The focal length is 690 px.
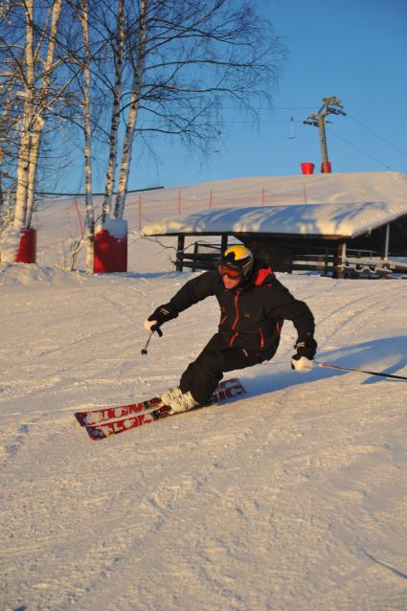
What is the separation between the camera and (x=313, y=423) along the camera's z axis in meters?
5.21

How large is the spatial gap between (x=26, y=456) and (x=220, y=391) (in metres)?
2.03

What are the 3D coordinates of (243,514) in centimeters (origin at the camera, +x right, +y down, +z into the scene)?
(21, 110, 362)

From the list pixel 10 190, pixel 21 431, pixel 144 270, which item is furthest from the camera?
pixel 144 270

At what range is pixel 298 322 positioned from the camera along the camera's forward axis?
545 cm

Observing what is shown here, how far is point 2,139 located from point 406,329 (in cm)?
890

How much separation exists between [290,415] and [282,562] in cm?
245

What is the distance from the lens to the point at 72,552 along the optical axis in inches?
131

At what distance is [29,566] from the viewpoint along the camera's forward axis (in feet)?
10.5

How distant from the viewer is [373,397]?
595 cm

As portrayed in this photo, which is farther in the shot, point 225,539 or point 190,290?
point 190,290

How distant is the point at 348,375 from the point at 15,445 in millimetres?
3405

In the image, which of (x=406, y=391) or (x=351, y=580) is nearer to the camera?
(x=351, y=580)

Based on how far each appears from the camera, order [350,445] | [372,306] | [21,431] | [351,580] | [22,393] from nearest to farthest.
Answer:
[351,580] < [350,445] < [21,431] < [22,393] < [372,306]

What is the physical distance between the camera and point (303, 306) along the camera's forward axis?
216 inches

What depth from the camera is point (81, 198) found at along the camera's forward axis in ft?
167

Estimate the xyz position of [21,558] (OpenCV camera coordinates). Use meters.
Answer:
(-0.87, 1.21, 3.29)

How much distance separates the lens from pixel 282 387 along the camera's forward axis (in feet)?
21.8

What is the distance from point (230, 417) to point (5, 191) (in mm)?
12884

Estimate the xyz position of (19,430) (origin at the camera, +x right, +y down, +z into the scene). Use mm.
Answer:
(-1465, 996, 5504)

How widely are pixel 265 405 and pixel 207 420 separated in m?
0.62

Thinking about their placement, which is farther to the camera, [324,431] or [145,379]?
[145,379]

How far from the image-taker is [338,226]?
63.0ft
